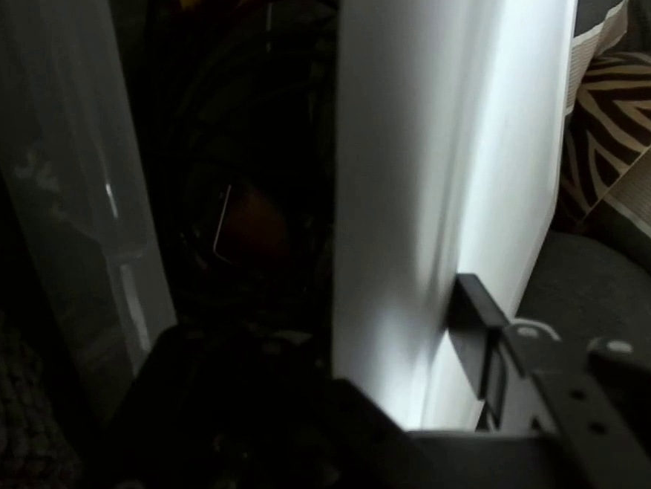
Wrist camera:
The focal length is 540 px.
**I wonder if the lid at (395, 168) is further away from the camera than point (622, 311). True or false?**
false

**I wonder if point (412, 170) is further away from the camera than point (586, 88). True or false?**
false

**I wonder if point (391, 467) is further away from the camera than point (617, 151). True or false?**
false

**I wonder if point (381, 195) is further away from the camera than point (425, 334). True or false?**
false

